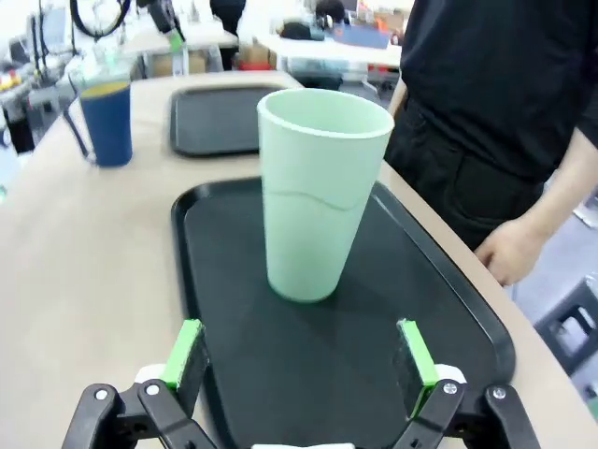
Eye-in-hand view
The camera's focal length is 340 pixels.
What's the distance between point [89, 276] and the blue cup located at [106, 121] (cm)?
Best guess: 22.0 cm.
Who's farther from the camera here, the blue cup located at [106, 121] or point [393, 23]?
Point [393, 23] is more distant.
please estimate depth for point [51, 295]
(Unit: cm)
I'd say 26.4 cm.
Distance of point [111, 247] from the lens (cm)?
It's about 32.2 cm away.
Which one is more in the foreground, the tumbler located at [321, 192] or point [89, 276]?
Pretty sure it's the tumbler located at [321, 192].
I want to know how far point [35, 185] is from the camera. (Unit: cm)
I'd say 39.4 cm.
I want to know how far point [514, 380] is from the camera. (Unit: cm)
24.2 cm.
